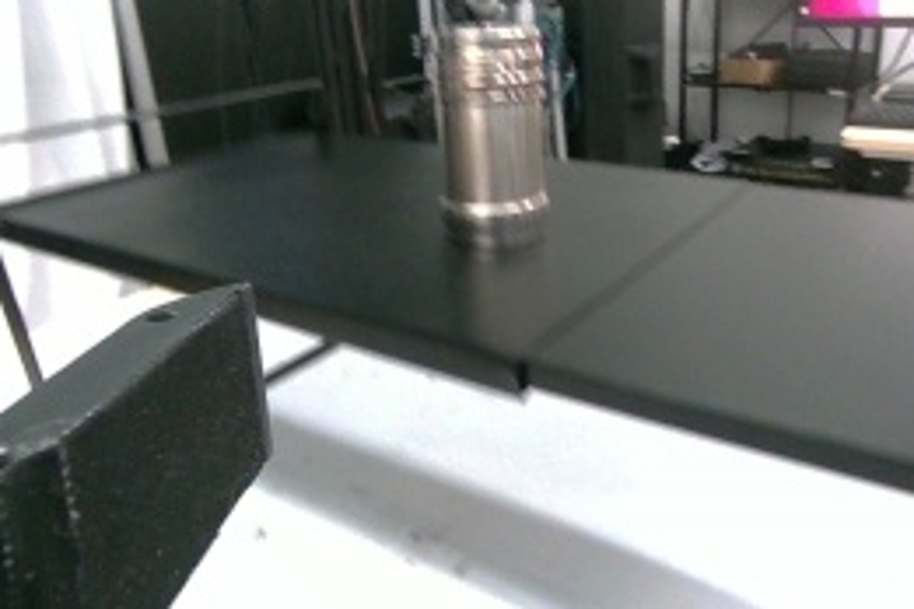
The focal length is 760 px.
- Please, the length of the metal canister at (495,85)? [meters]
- It comes to about 0.080 meters.
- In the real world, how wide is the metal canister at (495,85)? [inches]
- I'd say 1.4 inches.
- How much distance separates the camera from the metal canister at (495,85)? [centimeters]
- 26.8 centimeters.
